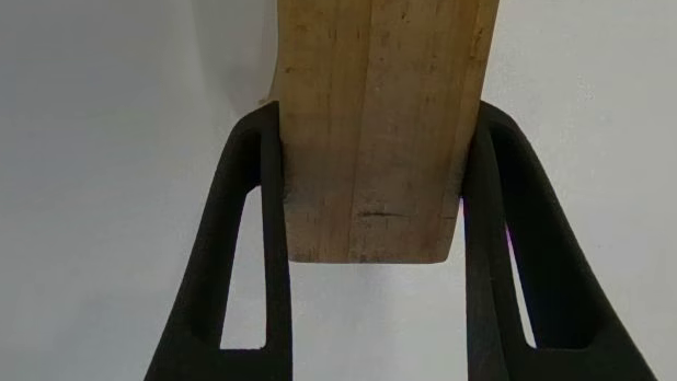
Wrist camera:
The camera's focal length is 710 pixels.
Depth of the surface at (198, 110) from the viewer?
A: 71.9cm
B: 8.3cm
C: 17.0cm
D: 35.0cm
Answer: C
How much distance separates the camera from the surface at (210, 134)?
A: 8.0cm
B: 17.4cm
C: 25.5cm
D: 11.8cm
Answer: B
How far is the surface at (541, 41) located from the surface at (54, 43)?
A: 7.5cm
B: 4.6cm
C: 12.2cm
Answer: C
